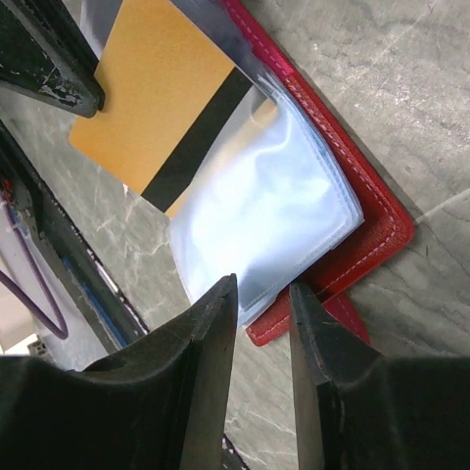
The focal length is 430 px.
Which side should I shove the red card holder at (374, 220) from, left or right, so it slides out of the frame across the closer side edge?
Left
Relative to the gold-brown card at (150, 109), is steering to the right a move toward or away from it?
Away from
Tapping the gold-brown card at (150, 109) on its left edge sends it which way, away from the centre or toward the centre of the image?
Toward the centre
